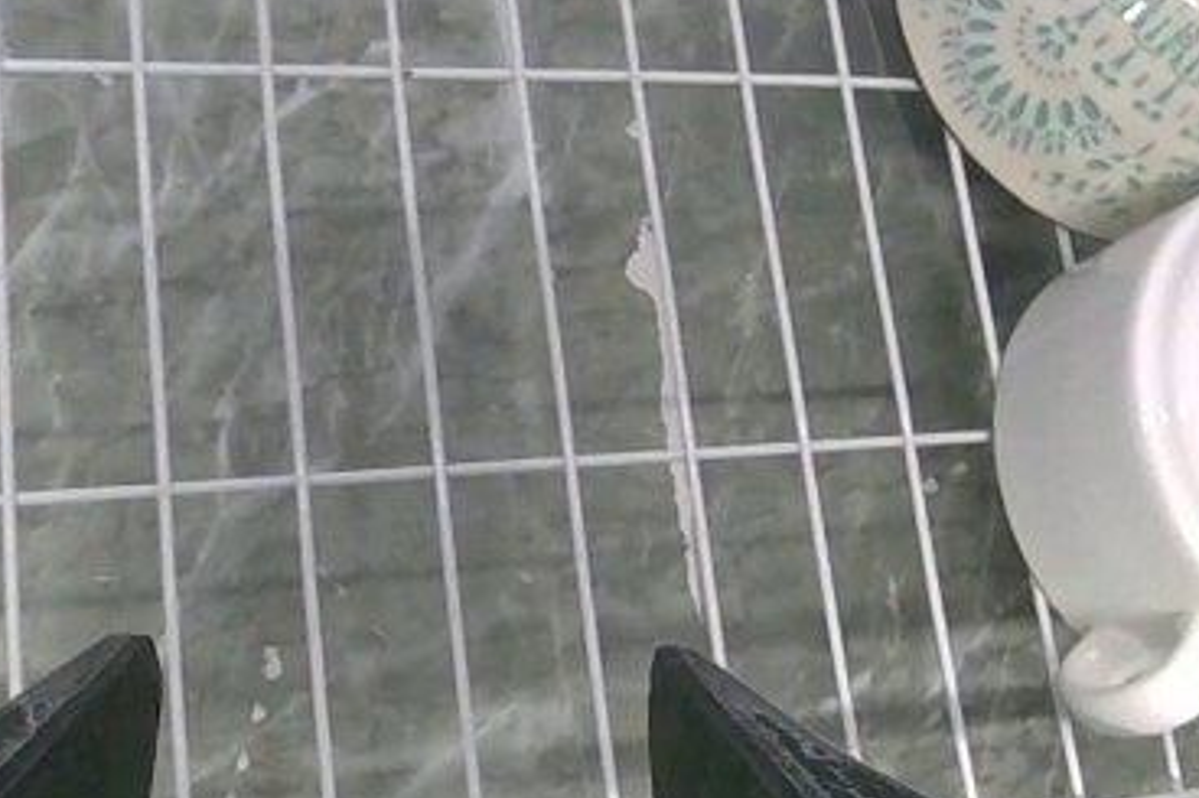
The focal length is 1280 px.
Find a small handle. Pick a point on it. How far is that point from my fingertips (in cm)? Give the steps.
Where the fingertips would meet: at (424, 674), depth ≈ 14.9 cm
Small handle: at (1128, 685), depth ≈ 24.0 cm
Ahead = object depth − fingertip depth = 24.0 − 14.9 = 9.1 cm
Right of the fingertips ≈ 13.4 cm
Down from the fingertips ≈ 1.4 cm
Distance = √(ahead² + right² + down²) = √(9.1² + 13.4² + 1.4²) = 16.3 cm
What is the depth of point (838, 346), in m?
0.325
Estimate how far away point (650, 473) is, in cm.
30.5
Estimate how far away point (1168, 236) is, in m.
0.249
